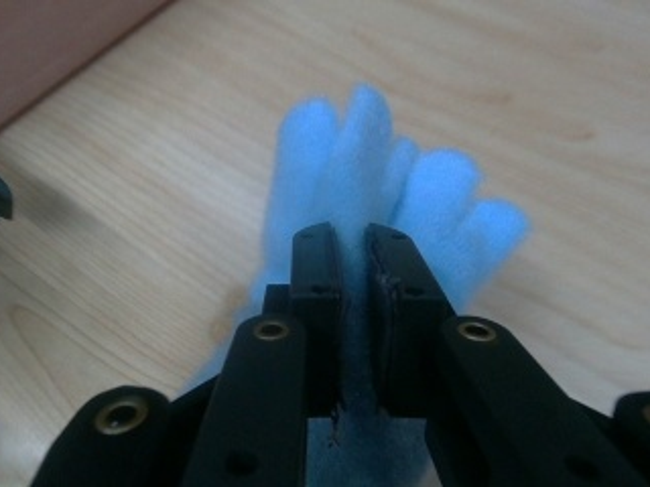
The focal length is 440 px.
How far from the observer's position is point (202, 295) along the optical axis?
0.178 meters

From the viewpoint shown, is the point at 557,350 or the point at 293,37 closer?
the point at 557,350

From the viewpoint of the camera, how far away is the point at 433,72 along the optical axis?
241 millimetres

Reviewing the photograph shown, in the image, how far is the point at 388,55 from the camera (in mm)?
247

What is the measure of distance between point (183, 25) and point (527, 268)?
235 mm

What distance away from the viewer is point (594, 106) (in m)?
0.227

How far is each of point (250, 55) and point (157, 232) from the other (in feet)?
0.397

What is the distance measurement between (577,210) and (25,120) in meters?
0.276

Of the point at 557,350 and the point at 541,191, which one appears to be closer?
the point at 557,350

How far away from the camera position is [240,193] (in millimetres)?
202

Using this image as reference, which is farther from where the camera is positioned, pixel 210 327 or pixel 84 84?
pixel 84 84

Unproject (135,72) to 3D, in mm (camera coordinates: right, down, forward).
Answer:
(-108, -97, 244)

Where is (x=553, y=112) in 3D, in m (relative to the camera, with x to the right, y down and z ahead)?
(0.114, -0.065, 0.225)

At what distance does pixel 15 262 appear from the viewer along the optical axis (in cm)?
18.6

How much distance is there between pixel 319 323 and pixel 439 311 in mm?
20

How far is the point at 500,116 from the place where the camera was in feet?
0.735

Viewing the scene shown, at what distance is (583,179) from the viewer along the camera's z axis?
0.205m
